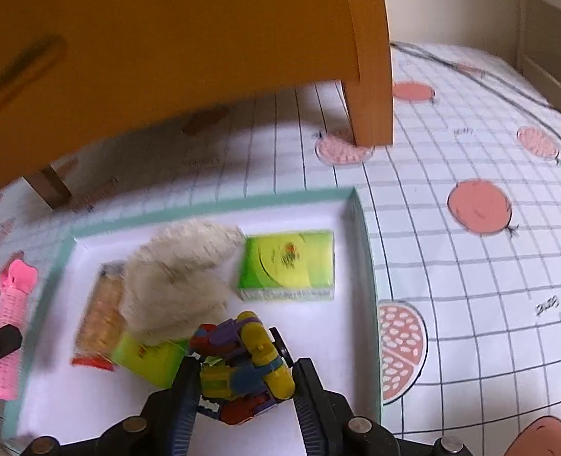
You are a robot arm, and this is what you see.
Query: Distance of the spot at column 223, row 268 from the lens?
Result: approx. 23.7cm
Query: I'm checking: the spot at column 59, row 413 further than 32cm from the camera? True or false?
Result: false
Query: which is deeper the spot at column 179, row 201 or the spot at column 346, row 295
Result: the spot at column 179, row 201
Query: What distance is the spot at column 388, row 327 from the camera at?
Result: approx. 18.2cm
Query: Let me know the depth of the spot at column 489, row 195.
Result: approx. 21.9cm
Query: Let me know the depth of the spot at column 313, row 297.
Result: approx. 20.9cm
